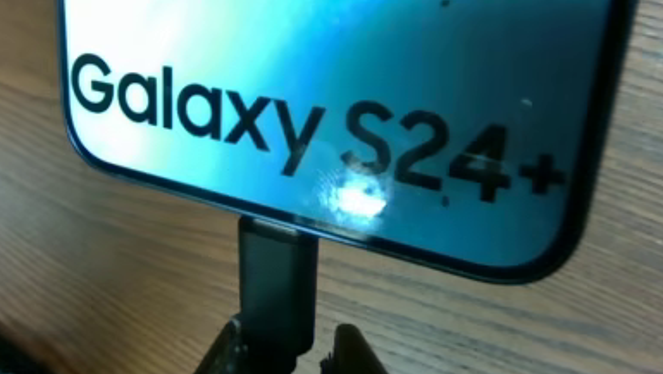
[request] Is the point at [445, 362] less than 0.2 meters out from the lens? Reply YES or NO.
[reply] NO.
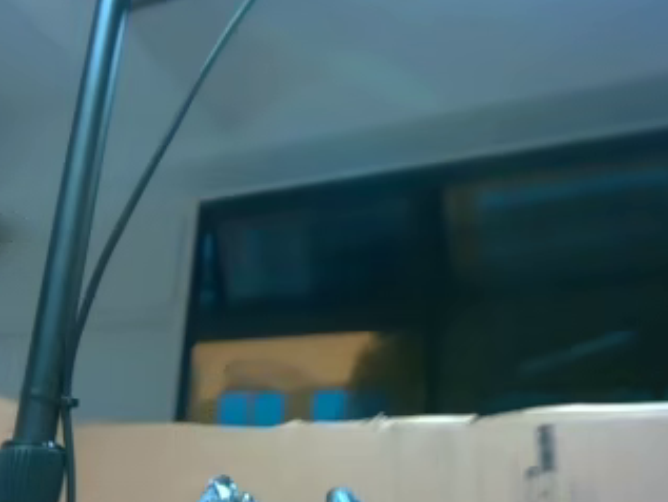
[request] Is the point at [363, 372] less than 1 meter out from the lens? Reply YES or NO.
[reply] NO.
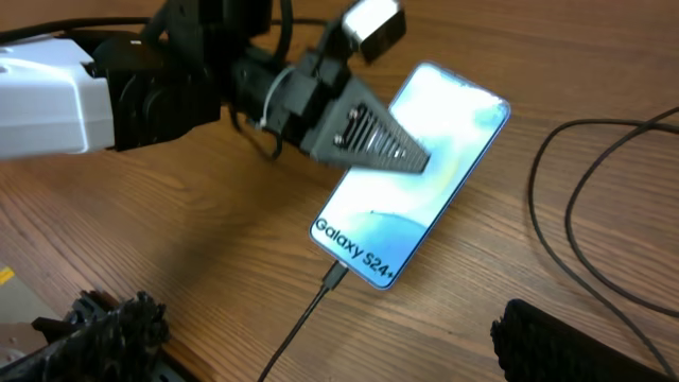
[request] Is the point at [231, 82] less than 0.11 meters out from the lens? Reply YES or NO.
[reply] NO.
